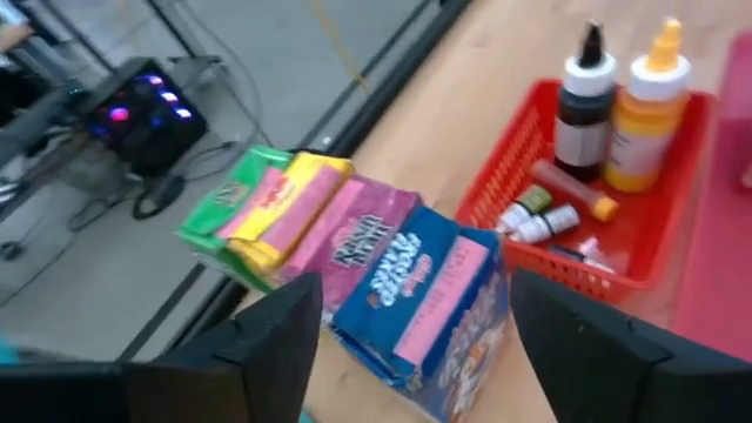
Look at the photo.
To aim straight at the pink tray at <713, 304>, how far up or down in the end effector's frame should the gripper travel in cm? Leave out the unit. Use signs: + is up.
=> -6.7
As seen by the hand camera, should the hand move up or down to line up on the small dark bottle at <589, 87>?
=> up
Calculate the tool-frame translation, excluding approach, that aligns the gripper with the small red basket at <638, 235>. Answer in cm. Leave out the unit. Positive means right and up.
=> (16.3, -4.4)
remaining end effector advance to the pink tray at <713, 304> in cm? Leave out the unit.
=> 9.0
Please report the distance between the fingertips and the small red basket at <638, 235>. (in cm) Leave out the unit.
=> 21.7
